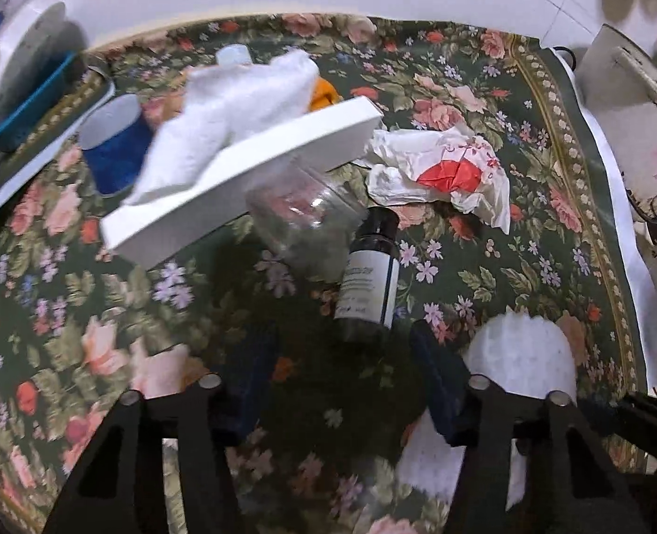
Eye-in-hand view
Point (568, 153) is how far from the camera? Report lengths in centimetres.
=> Around 20.9 centimetres
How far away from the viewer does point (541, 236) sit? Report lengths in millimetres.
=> Around 179 millimetres
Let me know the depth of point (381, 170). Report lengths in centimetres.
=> Around 15.8 centimetres
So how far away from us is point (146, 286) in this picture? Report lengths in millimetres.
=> Around 133 millimetres
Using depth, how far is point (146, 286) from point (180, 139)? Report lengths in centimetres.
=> Around 8.2 centimetres
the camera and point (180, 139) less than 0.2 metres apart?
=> Yes
